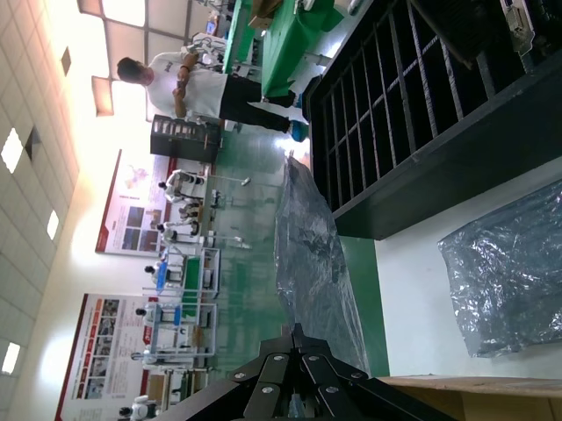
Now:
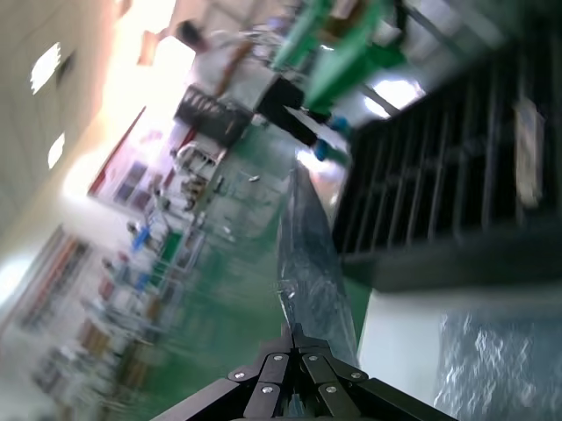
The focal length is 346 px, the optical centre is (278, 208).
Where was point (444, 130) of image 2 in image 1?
[380, 62]
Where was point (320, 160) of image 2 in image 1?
[299, 140]
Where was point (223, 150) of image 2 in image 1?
[207, 165]
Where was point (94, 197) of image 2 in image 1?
[104, 253]
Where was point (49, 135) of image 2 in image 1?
[42, 213]
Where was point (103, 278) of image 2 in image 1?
[140, 325]
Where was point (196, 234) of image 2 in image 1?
[211, 253]
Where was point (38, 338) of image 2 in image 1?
[101, 402]
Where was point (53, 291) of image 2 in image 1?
[96, 353]
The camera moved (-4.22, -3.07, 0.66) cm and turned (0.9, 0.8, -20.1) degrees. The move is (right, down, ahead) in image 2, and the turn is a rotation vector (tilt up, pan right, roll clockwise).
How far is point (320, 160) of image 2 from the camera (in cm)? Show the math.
In image 1: (299, 140)
Lens distortion: small
Corrected for the turn = (299, 140) rotated by (-0.9, -0.8, 20.1) degrees = (315, 156)
Shift in x = 315 - 320 = -5 px, too small to triangulate
Estimated depth ≈ 330.0 cm
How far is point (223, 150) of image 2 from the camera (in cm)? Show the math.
In image 1: (207, 165)
Lens distortion: small
Corrected for the turn = (207, 165) rotated by (-0.9, -0.8, 20.1) degrees = (220, 148)
Shift in x = 220 - 223 = -3 px, too small to triangulate
Estimated depth ≈ 701.4 cm
